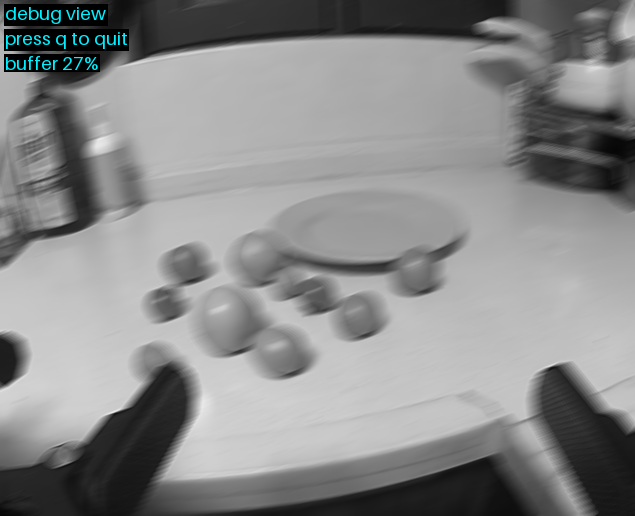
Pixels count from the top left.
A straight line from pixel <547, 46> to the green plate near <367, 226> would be 472 millimetres long.
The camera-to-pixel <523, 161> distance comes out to 731 millimetres.
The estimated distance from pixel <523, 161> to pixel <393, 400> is 667 millimetres.
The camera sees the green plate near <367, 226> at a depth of 495 millimetres.
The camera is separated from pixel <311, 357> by 291 millimetres.
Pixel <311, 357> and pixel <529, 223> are 349 millimetres apart.
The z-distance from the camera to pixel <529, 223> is 476 millimetres.
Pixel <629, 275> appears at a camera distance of 333 millimetres.
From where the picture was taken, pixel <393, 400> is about 243 millimetres away.
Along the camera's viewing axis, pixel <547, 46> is 567 millimetres out.
